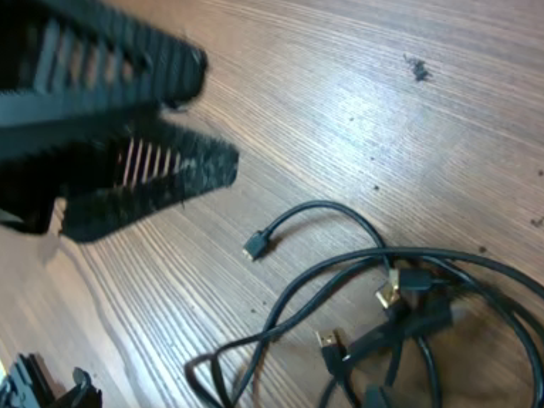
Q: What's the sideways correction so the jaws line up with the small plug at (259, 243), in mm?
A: Looks like 17 millimetres to the right.
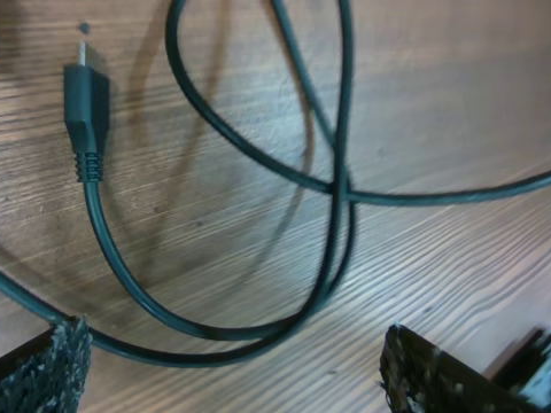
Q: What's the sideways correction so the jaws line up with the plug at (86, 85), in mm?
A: Looks like 56 millimetres to the left.
